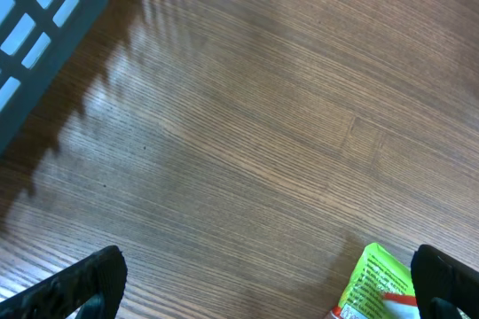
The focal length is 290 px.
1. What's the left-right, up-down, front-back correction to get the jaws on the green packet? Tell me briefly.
Roughly 9.9 centimeters to the right, 13.4 centimeters down and 11.5 centimeters forward.
